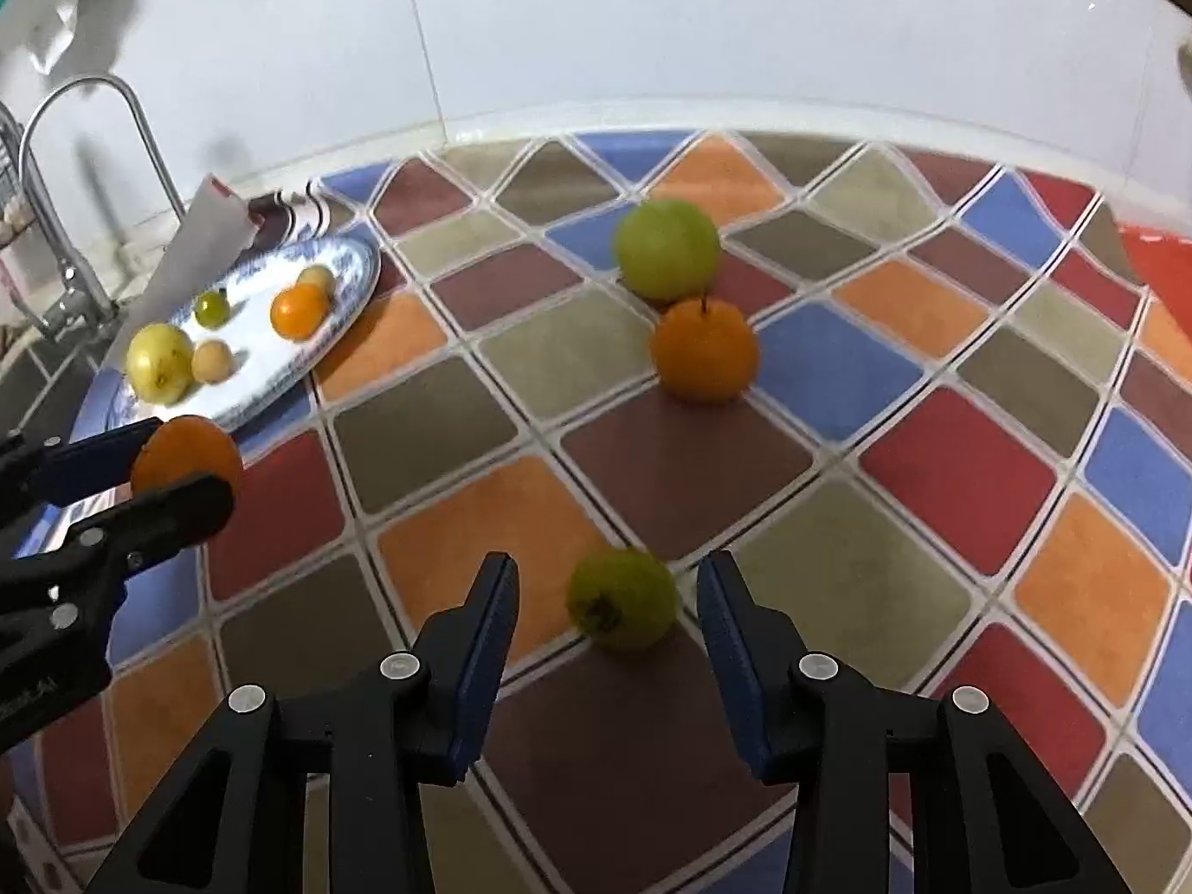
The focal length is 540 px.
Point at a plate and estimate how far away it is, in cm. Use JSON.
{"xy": [270, 363], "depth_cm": 25.6}
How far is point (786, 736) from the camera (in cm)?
6.6
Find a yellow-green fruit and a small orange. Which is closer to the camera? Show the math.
Yellow-green fruit: pixel (621, 597), depth: about 13.0 cm
Small orange: pixel (703, 347), depth: about 18.5 cm
Compare the depths: 13.0 < 18.5
Answer: yellow-green fruit
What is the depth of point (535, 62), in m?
0.31
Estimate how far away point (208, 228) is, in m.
0.34
